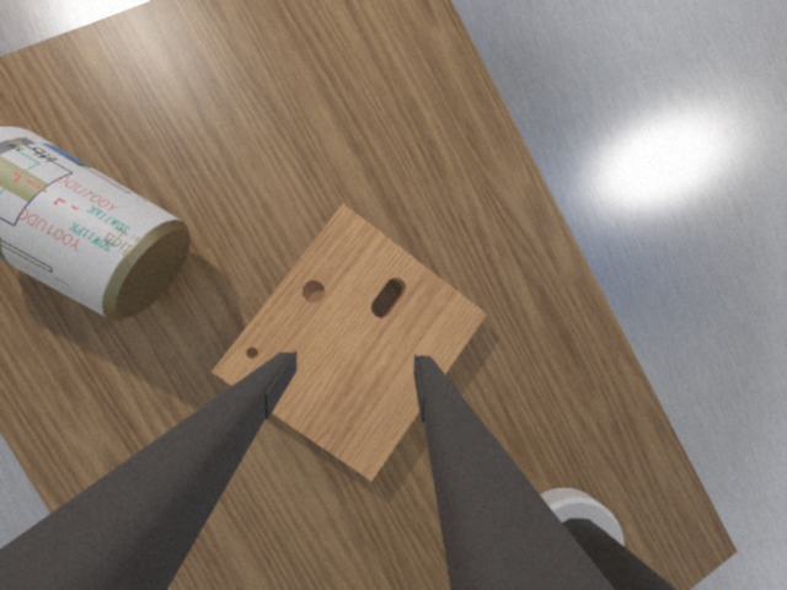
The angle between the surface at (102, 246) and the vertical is 85 degrees.
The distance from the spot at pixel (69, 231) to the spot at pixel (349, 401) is 19.5 centimetres.
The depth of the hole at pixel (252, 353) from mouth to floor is 0.5 centimetres.
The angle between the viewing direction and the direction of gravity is 10 degrees.
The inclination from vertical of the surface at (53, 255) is 67 degrees.
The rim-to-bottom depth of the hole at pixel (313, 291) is 0.7 centimetres.
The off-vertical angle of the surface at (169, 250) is 0 degrees.
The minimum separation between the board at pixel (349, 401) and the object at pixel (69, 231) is 6.0 centimetres.
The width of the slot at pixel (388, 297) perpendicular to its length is 1.6 centimetres.
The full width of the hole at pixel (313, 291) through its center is 1.6 centimetres.
